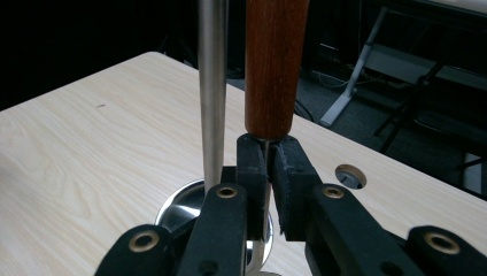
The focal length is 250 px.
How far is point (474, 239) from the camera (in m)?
0.336
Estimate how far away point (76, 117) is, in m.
0.438
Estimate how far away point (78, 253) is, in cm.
28.1
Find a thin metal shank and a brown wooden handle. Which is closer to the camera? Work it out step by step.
Thin metal shank: at (211, 48), depth ≈ 14.8 cm
Brown wooden handle: at (276, 16), depth ≈ 7.4 cm
Comparison: 7.4 < 14.8
Answer: brown wooden handle
